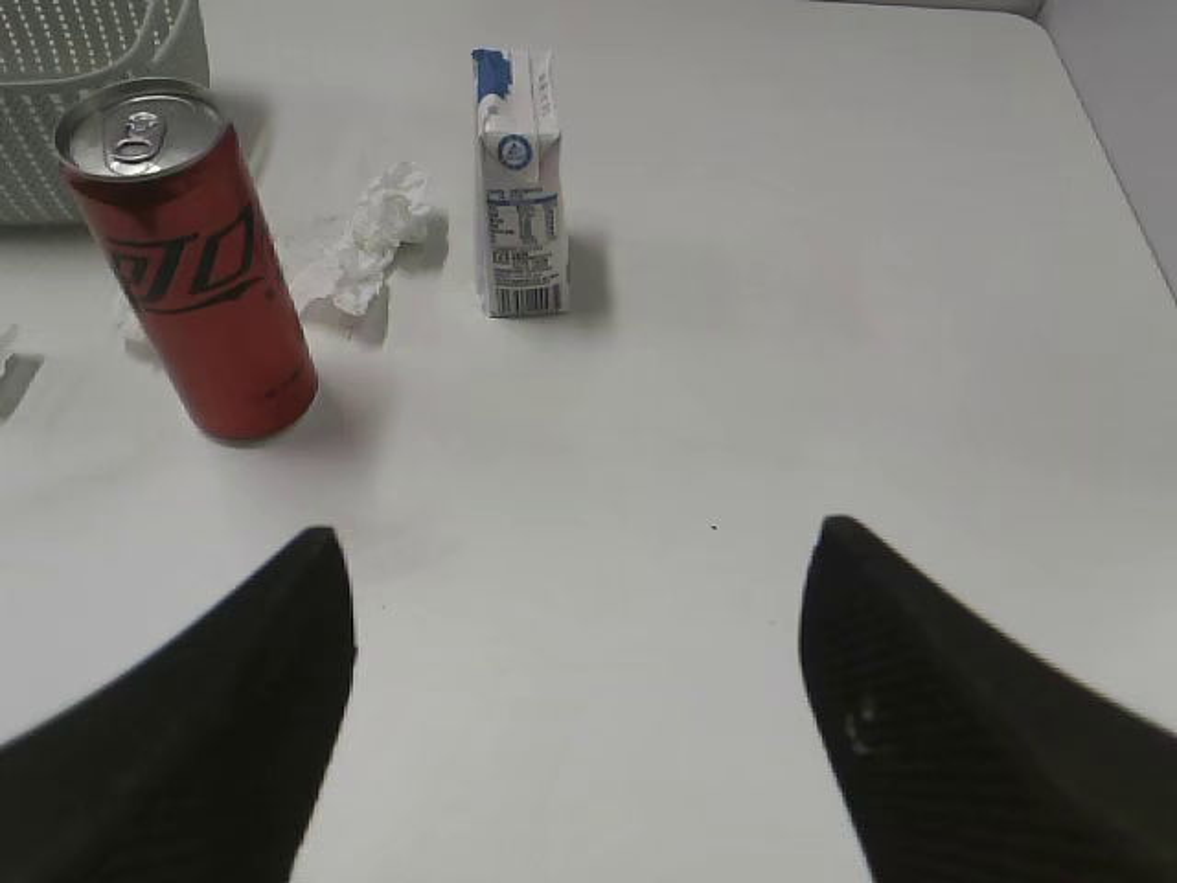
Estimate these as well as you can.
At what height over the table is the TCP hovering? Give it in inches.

7.9 inches.

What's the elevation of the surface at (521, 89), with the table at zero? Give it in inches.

3.9 inches.

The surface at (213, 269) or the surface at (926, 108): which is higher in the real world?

The surface at (213, 269).

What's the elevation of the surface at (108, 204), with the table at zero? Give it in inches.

5.0 inches.

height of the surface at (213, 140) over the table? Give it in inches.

5.4 inches.

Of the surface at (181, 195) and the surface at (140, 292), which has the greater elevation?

The surface at (181, 195).

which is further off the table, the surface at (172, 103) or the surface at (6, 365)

The surface at (172, 103).

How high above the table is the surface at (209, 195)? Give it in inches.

4.8 inches.

